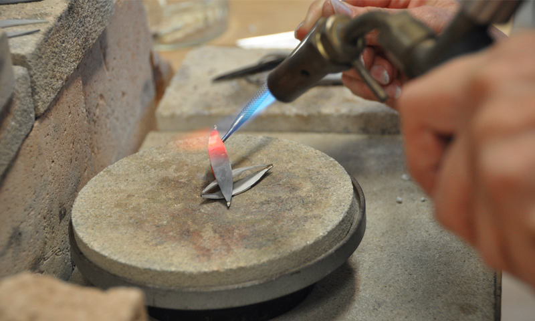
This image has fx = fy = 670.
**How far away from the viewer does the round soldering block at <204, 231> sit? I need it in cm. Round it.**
39cm.

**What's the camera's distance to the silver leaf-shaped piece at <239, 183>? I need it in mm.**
428mm.

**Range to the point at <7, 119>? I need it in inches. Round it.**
15in.

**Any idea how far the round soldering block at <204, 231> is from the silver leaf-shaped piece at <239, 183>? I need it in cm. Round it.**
5cm.

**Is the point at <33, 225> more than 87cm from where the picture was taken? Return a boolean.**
False

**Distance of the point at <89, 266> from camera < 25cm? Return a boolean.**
False

